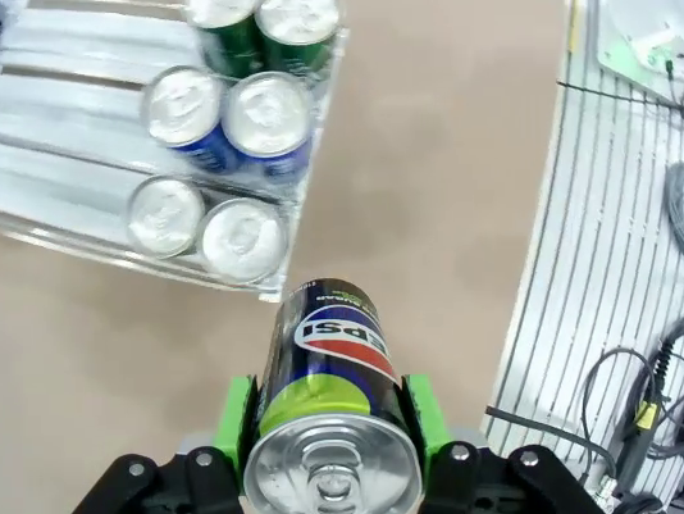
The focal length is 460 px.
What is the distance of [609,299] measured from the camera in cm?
57.5

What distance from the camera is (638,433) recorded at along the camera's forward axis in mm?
544

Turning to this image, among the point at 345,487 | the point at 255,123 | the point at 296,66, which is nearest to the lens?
the point at 345,487

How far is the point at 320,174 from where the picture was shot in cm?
40.2

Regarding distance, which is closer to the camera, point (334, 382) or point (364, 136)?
point (334, 382)

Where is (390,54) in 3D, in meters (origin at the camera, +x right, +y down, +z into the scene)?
(0.046, -0.189, 0.402)

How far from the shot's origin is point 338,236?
406mm

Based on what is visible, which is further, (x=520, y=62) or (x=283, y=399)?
(x=520, y=62)

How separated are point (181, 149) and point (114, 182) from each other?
16.3 centimetres

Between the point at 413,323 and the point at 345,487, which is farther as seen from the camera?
the point at 413,323

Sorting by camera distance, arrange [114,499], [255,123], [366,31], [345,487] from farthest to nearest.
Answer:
[366,31]
[255,123]
[345,487]
[114,499]

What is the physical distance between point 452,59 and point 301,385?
0.383m

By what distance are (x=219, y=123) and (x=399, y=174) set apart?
19.4 cm

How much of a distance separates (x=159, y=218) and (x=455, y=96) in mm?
290

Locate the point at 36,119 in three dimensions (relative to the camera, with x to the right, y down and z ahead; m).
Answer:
(-0.301, -0.135, 0.370)

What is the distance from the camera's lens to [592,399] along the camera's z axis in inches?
22.83

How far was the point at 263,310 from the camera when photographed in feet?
1.324

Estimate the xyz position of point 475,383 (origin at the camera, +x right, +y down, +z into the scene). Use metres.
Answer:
(0.130, 0.122, 0.422)

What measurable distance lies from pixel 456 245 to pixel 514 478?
33.2cm

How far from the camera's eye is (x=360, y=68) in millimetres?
400

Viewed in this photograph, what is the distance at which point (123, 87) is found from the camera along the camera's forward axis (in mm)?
378

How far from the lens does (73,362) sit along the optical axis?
0.389m

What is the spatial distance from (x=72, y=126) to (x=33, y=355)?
232 mm
